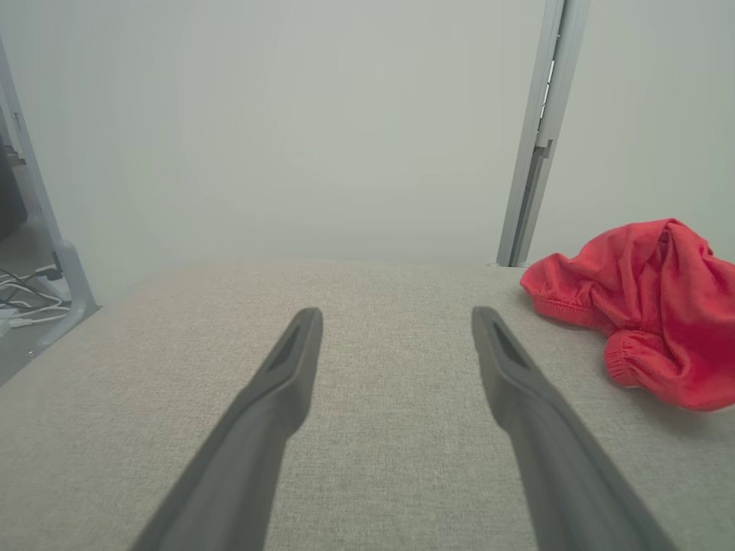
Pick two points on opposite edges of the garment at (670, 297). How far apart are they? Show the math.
Physical size ≈ 12.4 cm
Edges: (633, 386), (697, 235)
Size in the image = √((697 - 633)² + (386 - 235)²) = 164 px
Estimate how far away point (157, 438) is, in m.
0.229
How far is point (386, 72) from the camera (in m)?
0.662
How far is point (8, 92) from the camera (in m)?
0.662
